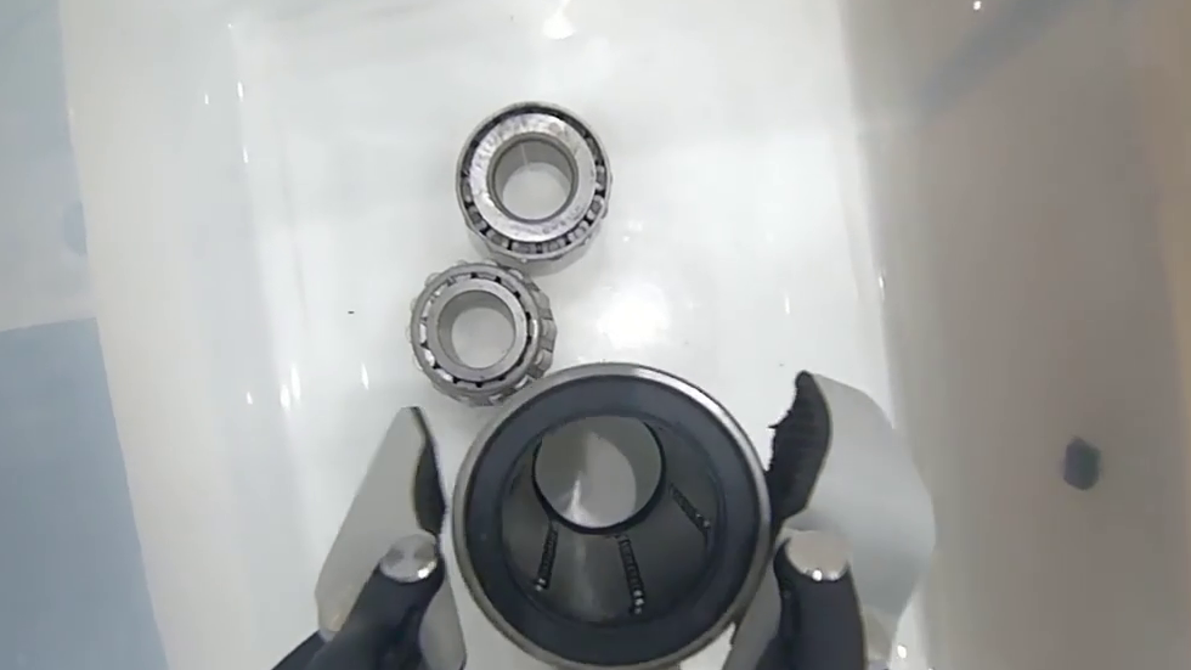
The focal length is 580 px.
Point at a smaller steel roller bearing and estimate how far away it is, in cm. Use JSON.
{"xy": [473, 287], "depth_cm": 14.4}
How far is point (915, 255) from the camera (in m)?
0.144
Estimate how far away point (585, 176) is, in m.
0.142
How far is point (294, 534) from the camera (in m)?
0.163
